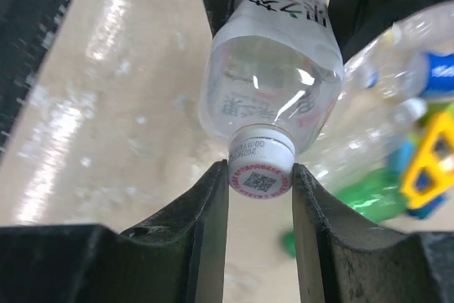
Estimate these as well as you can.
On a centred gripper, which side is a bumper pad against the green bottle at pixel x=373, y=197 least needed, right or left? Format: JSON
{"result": "left"}
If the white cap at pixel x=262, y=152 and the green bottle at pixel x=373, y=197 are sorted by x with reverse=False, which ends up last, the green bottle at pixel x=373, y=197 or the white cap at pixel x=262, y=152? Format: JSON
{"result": "the green bottle"}
